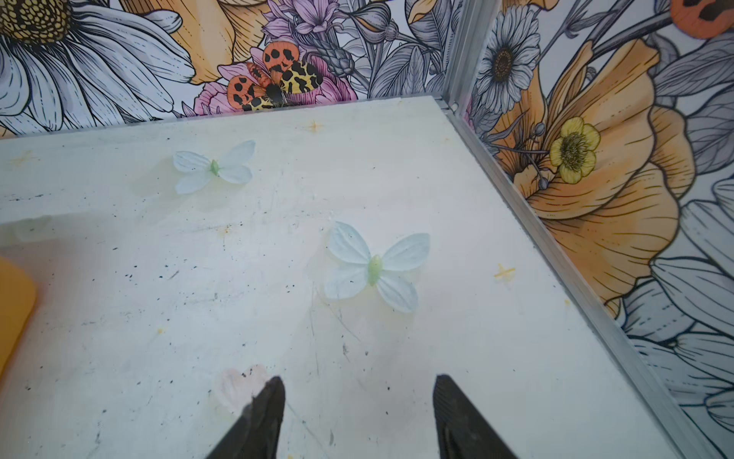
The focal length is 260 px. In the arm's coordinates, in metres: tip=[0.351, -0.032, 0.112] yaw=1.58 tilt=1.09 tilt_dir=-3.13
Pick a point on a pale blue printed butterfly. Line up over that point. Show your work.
Pale blue printed butterfly: at (375, 268)
Where the gripper would land: (360, 406)
Gap right in the picture ~ 0.015 m
Gap up in the picture ~ 0.102 m
Picture right, in the arm's axes = (cos(yaw), sin(yaw)) = (cos(1.58), sin(1.58)) = (-0.009, 1.000)
Picture up, in the arm's axes = (-sin(yaw), cos(yaw)) = (-1.000, -0.009)
Move = gap right * picture right + gap up * picture up = 0.015 * (-0.009, 1.000) + 0.102 * (-1.000, -0.009) = (-0.102, 0.014) m
Target = tip + move = (0.351, -0.032) + (-0.102, 0.014) = (0.249, -0.018) m
Distance to move = sqrt((-0.102)**2 + 0.014**2) = 0.103 m
Already lined up (within 0.02 m)? 0.103 >= 0.02, so no
